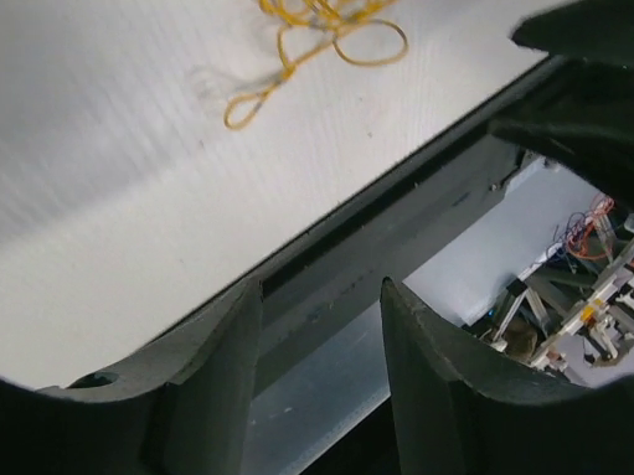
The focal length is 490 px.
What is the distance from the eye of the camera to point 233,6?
157 millimetres

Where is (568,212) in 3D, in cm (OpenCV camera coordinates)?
(38.4, -3.8, 73.1)

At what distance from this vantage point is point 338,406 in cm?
61.6

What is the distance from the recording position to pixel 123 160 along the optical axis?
0.561 feet

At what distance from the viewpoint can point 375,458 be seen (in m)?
0.920

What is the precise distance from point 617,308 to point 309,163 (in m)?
3.421

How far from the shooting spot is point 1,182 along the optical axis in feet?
0.487

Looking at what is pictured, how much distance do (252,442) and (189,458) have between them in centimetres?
44.6

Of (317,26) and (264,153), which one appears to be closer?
(317,26)

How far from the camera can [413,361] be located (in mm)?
94

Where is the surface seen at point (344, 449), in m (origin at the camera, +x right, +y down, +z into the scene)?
(0.052, 0.406, 0.933)

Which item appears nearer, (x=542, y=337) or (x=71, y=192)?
(x=71, y=192)

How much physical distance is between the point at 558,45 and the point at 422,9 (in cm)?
6.3

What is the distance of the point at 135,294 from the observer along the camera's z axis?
0.740ft

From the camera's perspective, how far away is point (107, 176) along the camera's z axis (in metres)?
0.171

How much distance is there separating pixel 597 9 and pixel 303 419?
0.498 metres

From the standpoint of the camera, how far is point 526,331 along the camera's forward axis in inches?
165.45

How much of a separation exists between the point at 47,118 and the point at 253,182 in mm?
96

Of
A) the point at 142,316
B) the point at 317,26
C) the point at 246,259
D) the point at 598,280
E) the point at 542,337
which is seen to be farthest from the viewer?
the point at 542,337

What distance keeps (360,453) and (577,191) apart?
0.609 m

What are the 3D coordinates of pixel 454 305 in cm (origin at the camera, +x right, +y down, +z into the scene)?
(18.7, 9.3, 65.9)

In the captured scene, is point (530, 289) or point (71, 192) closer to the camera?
point (71, 192)

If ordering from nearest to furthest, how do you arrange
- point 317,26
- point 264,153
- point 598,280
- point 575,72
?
point 317,26
point 264,153
point 575,72
point 598,280
